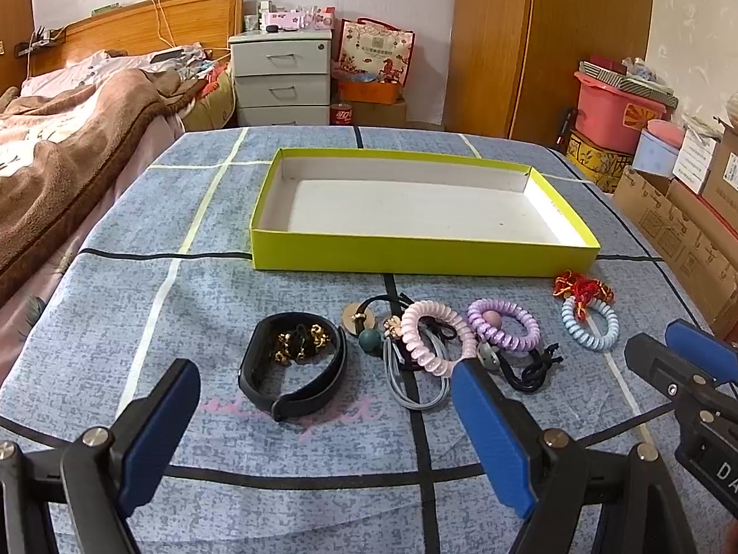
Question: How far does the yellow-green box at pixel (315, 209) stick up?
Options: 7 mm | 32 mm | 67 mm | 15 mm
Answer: 32 mm

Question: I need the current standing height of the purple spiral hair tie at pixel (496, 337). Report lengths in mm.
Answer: 15 mm

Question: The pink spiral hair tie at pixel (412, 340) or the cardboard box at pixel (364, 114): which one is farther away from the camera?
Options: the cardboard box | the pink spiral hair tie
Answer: the cardboard box

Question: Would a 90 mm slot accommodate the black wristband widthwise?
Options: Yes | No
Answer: Yes

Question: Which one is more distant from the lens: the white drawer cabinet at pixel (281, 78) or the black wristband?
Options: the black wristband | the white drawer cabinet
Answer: the white drawer cabinet

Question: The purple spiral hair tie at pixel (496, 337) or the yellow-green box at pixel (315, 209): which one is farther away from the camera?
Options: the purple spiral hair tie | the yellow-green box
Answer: the yellow-green box

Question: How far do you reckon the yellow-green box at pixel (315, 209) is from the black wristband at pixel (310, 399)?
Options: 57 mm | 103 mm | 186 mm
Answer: 186 mm

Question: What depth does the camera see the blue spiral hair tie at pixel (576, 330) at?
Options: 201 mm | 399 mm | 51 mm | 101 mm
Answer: 201 mm

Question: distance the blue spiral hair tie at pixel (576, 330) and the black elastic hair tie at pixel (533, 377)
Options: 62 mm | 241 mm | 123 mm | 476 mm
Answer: 62 mm

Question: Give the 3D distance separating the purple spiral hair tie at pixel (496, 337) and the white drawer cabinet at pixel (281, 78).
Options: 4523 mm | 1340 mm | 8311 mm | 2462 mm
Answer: 1340 mm

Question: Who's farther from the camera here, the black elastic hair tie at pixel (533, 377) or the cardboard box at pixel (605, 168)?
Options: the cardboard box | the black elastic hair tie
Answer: the cardboard box

